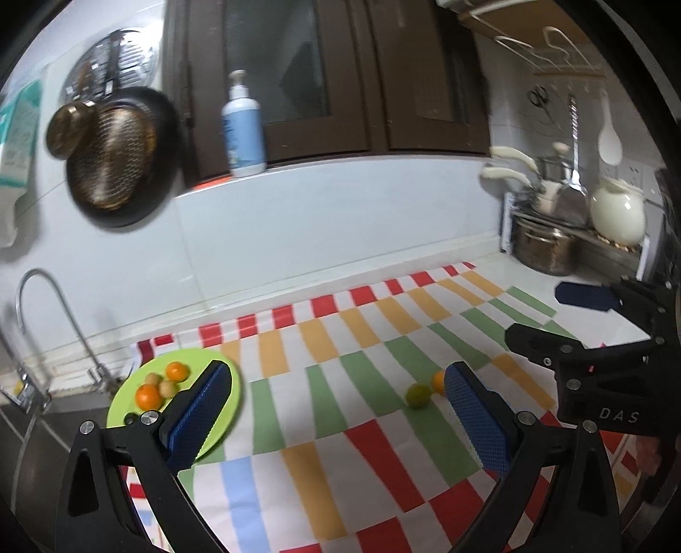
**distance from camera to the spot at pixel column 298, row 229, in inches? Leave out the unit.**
16.9

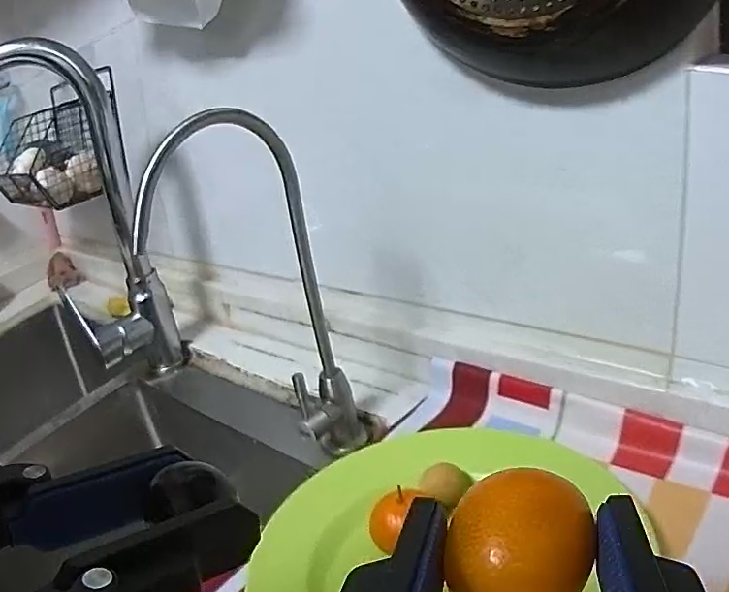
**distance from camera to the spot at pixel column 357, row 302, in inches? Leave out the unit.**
20.6

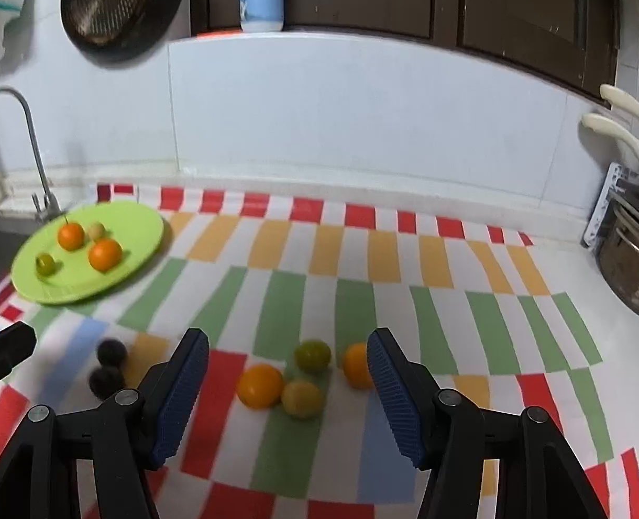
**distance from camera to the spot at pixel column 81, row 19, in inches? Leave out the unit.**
10.3

